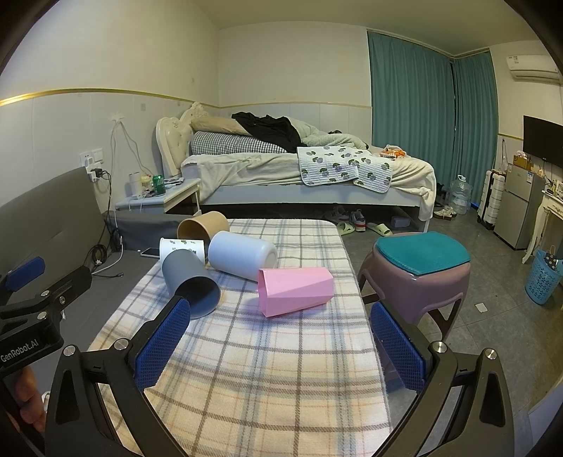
### Taking x to grow rightward, would the offset dx = x_centre - x_object for the white leaf-print cup near (183,244) be positive or negative?
positive

### Assuming grippers parked at each side edge of the image and the closer one picks things up, will the right gripper pick up the white leaf-print cup near (183,244)?
no

### Does the pink faceted cup near (296,290) sit sideways between the brown paper cup near (202,225) and the image's right edge?
yes

### If the image were flipped horizontally, which would be further left, the brown paper cup near (202,225) or the pink faceted cup near (296,290)?
the pink faceted cup

